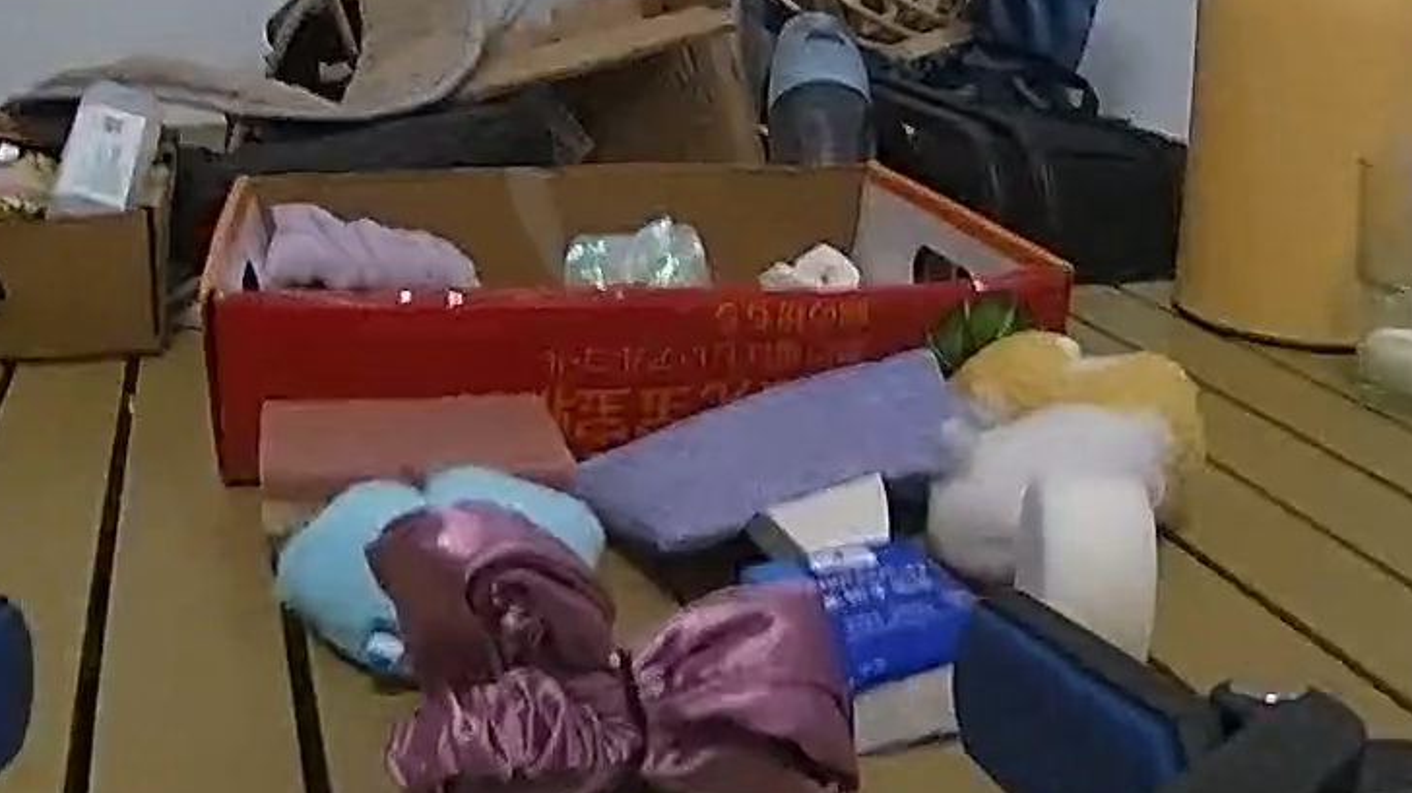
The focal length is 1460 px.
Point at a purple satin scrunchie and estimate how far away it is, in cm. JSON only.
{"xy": [542, 718], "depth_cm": 30.4}
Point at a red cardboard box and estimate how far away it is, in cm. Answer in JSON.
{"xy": [617, 367], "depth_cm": 52.2}
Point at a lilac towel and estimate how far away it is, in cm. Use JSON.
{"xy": [315, 245], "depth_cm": 67.0}
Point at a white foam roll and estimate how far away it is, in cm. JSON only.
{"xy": [1091, 543], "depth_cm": 34.6}
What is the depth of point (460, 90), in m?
0.846
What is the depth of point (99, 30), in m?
1.229
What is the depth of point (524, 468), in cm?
45.6
